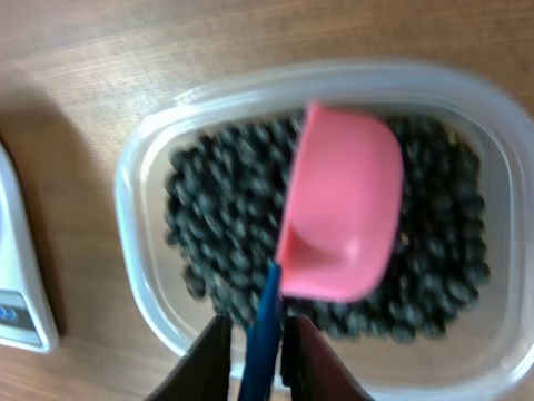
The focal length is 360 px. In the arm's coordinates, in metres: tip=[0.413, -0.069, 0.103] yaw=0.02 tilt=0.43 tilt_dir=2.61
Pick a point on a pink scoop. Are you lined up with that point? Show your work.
Pink scoop: at (340, 215)
Spot straight below the gripper: (296, 282)
Error right in the image ≈ 0.013 m
Error up in the image ≈ 0.024 m
Image right, in the arm's axes = (cos(yaw), sin(yaw)) = (cos(0.02), sin(0.02)) = (1.000, 0.020)
Image up, in the arm's axes = (-sin(yaw), cos(yaw)) = (-0.020, 1.000)
Move = error right × image right + error up × image up = 0.013 × (1.000, 0.020) + 0.024 × (-0.020, 1.000) = (0.013, 0.024) m
Target = tip + move = (0.413, -0.069) + (0.013, 0.024) = (0.426, -0.045) m
Distance to move = √(0.013² + 0.024²) = 0.027 m
Lined up (within 0.02 m)? 0.027 ≥ 0.02, so no
